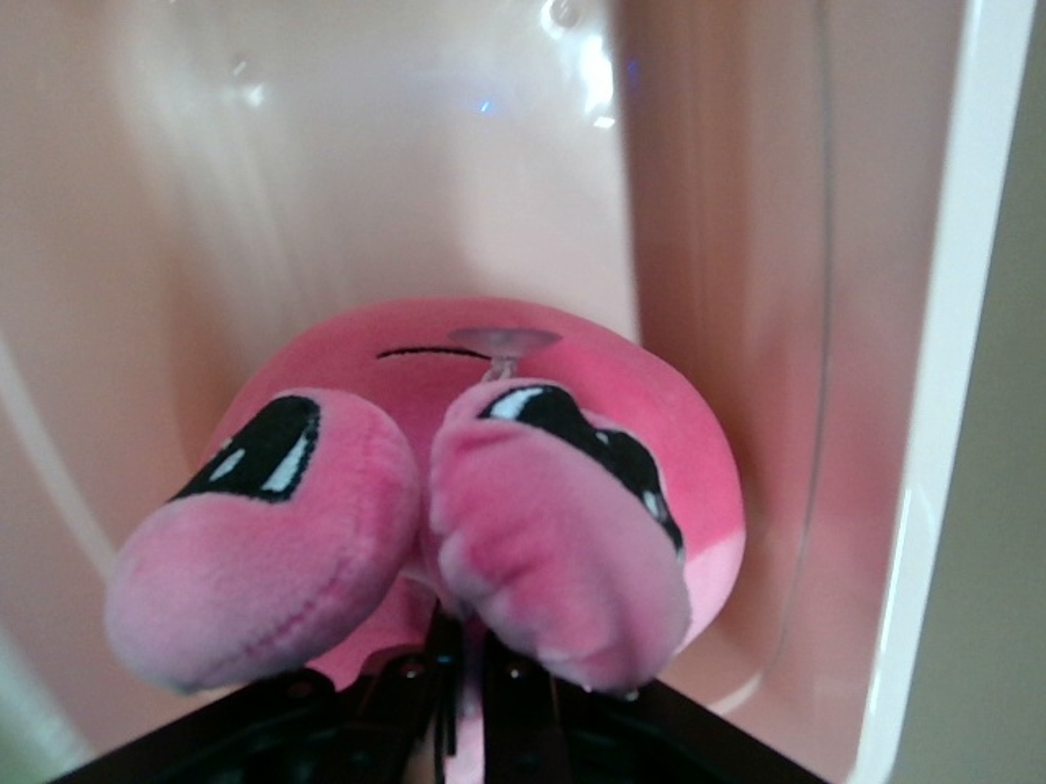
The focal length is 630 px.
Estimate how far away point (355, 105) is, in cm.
22.4
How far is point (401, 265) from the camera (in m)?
0.24
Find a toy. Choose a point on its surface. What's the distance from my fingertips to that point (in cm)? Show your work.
Where the fingertips would meet: pixel (485, 624), depth ≈ 16.4 cm
Toy: pixel (558, 498), depth ≈ 9.5 cm
Forward = object depth - fingertip depth = 9.5 - 16.4 = -6.9 cm
Right of the fingertips ≈ 1.5 cm
Down from the fingertips ≈ -4.4 cm
Straight-line distance = sqrt(forward^2 + right^2 + down^2) = sqrt((-6.9)^2 + 1.5^2 + (-4.4)^2) = 8.3 cm
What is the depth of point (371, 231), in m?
0.24
